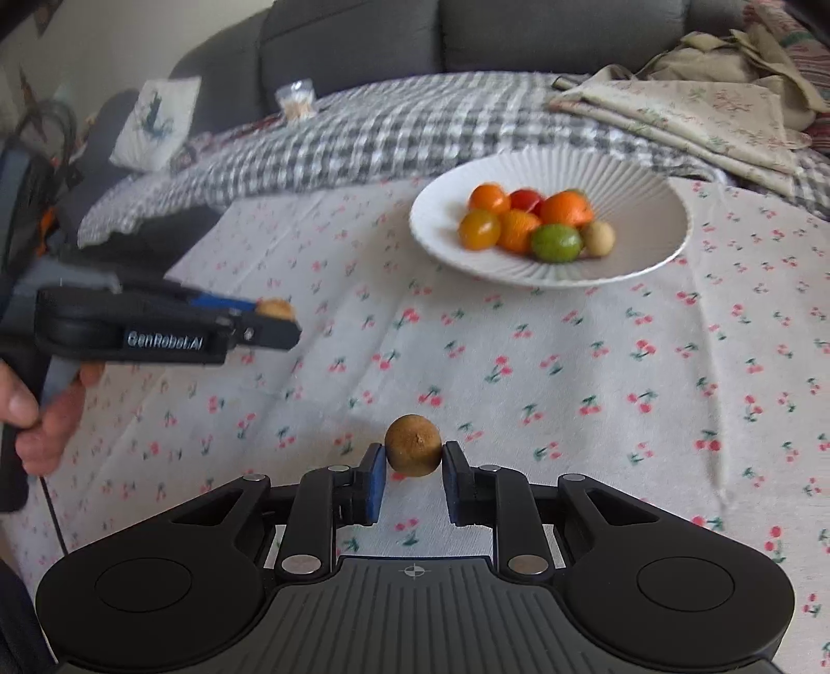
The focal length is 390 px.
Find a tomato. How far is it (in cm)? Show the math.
Location: (480, 230)
Opposite edges: (458, 229), (501, 229)
Apparent size = 501 − 458 = 43 px
True size ≈ 3.0 cm
Distance = focal length × true size / apparent size = 390 × 3.0 / 43 = 27.2 cm
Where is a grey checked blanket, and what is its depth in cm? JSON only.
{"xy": [428, 125], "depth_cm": 41.4}
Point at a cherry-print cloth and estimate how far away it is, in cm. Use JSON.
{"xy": [681, 384], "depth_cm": 18.0}
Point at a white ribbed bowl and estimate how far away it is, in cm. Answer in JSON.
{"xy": [647, 214], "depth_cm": 24.7}
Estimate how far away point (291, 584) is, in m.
0.05
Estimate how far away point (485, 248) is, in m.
0.26
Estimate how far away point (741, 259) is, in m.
0.23
